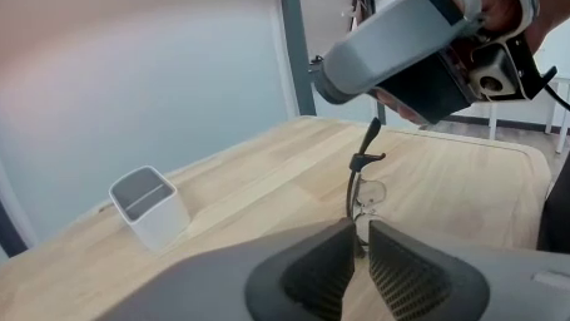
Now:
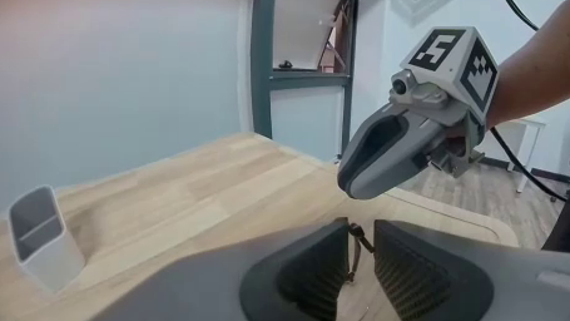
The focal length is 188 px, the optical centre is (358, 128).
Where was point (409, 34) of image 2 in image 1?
hidden
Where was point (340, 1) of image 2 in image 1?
out of view
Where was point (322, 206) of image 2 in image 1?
[384, 148]
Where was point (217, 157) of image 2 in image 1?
[286, 134]
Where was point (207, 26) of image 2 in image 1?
[247, 34]
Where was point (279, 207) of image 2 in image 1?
[352, 153]
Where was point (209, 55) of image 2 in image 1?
[254, 59]
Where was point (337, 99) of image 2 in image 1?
hidden
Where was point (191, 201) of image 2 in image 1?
[278, 161]
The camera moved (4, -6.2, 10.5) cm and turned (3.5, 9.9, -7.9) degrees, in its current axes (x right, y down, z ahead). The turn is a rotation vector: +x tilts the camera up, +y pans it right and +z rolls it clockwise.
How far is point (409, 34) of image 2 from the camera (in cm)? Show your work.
Match in image 1: hidden, so can't triangulate
Depth ≈ 216.3 cm
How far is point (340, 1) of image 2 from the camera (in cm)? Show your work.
Match in image 1: out of view, so can't triangulate
Depth ≈ 150.6 cm
